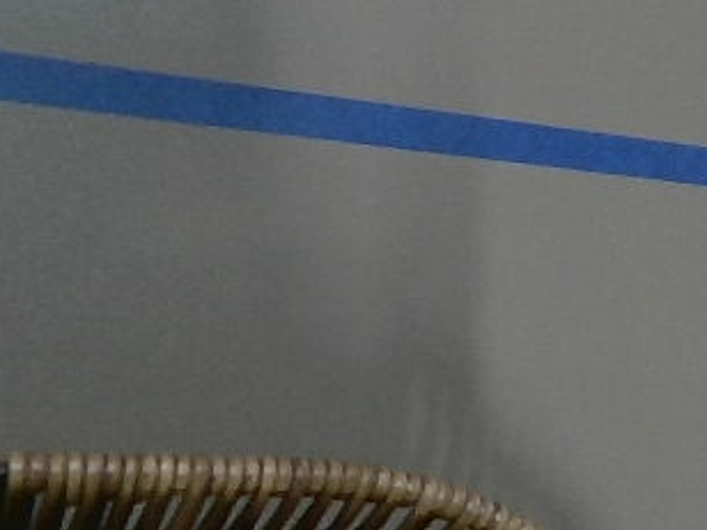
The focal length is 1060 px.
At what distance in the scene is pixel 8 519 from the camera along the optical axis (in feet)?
0.57

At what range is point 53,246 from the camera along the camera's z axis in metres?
0.22

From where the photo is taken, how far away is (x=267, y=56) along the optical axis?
0.24 metres

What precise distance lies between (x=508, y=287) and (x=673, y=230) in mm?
51

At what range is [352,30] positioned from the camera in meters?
0.25

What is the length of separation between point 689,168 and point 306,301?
111 mm

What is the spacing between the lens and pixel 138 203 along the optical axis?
224 mm

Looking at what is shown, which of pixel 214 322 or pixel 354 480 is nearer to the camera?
pixel 354 480

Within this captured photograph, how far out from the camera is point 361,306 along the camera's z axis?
241 mm

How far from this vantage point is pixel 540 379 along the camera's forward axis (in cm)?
25.8

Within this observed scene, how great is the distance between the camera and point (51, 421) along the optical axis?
0.21m

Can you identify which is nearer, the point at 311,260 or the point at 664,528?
the point at 311,260

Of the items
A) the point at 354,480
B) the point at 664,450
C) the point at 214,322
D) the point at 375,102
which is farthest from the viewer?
the point at 664,450

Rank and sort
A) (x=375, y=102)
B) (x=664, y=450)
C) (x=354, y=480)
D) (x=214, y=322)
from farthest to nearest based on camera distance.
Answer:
(x=664, y=450) > (x=375, y=102) > (x=214, y=322) > (x=354, y=480)

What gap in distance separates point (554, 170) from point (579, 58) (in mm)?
29

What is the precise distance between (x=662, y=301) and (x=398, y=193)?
0.08 metres

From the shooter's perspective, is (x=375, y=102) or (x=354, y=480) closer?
(x=354, y=480)

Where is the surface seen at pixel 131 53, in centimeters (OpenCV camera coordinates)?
(-4.7, -4.5, 22.7)

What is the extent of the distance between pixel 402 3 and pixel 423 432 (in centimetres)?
10.0

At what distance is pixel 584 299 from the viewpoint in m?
0.27

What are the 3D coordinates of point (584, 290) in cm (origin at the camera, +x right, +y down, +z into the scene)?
(5.6, 0.6, 26.5)

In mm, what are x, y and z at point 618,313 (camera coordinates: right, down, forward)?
(66, 12, 268)

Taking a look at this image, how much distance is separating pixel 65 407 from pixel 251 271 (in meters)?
0.05
